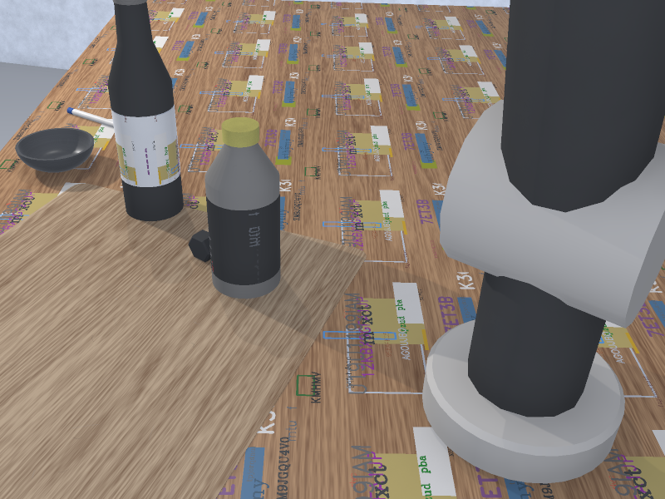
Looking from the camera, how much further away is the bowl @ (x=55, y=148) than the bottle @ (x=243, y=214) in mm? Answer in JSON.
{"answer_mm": 264}
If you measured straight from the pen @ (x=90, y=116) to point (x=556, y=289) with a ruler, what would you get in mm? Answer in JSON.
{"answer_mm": 712}
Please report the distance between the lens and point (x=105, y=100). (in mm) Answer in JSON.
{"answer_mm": 996}
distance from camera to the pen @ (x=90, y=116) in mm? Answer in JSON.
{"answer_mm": 933}
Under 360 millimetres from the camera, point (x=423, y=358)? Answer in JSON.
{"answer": false}
